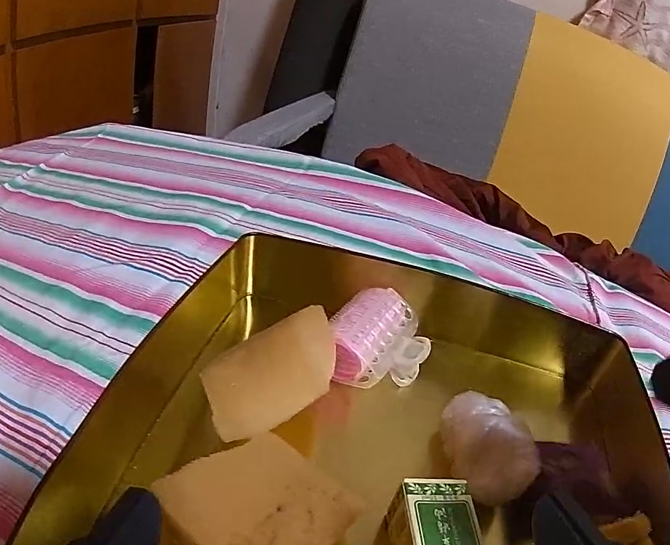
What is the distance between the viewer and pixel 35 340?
247 millimetres

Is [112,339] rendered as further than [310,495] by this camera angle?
Yes

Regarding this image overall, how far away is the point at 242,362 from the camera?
0.599ft

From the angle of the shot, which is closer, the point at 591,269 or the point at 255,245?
the point at 255,245

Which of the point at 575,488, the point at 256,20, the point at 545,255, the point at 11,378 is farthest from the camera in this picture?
the point at 256,20

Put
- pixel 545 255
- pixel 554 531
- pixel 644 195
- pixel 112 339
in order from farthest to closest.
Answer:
pixel 644 195 → pixel 545 255 → pixel 112 339 → pixel 554 531

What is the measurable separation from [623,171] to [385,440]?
92.6 centimetres

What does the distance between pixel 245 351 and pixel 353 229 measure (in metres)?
0.259

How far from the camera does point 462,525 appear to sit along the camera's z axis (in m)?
0.153

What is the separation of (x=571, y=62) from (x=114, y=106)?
1040 millimetres

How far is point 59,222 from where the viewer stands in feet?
1.228

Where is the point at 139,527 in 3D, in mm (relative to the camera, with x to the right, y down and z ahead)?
(-47, 57, 84)

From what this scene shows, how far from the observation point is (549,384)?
28.7 centimetres

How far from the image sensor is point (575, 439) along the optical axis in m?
0.247

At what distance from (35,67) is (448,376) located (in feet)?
2.923

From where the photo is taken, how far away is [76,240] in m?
0.351

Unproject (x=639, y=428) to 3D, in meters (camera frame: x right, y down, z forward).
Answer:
(0.183, 0.084, 0.209)

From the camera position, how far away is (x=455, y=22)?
2.850ft

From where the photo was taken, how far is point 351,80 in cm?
96.4

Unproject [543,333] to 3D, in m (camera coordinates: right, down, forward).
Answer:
(0.144, 0.038, 0.282)

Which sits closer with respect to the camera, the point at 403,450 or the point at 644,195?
the point at 403,450

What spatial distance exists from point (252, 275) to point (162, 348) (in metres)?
0.108

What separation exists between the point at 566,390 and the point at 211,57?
4.504 ft
